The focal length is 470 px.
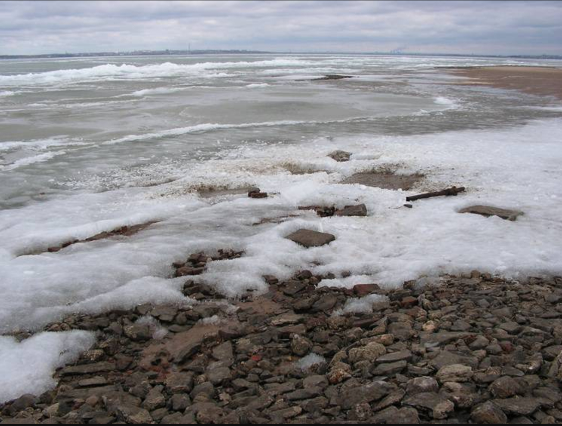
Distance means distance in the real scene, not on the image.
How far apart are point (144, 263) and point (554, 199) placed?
22.0 feet

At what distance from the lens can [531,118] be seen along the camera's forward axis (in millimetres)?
17719

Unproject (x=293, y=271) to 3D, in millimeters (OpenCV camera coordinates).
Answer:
(155, 721, 5789)

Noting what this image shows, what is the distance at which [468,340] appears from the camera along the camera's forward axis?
12.9 feet

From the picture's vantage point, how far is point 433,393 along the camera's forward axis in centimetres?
319

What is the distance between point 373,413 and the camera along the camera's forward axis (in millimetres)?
3078

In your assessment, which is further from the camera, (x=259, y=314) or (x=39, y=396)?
(x=259, y=314)

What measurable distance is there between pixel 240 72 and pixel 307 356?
56.9 m

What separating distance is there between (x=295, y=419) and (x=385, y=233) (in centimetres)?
408

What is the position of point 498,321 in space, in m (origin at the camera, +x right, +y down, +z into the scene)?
(1.99, 0.99, 4.28)

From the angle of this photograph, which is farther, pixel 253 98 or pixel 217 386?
pixel 253 98

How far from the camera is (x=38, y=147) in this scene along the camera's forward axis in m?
13.3

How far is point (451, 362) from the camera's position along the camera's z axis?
355 cm

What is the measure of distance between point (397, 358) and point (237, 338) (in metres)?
1.51

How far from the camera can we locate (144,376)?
3900mm

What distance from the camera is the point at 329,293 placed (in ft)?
16.9

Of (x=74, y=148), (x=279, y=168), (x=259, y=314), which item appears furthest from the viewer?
(x=74, y=148)

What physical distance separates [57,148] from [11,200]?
16.3 feet

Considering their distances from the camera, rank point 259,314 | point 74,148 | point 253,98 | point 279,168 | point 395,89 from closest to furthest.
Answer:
point 259,314 → point 279,168 → point 74,148 → point 253,98 → point 395,89

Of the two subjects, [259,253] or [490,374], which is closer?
[490,374]

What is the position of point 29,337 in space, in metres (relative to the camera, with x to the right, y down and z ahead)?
(-2.40, 1.19, 4.46)

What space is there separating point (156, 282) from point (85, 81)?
138ft

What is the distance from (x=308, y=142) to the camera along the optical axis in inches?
530
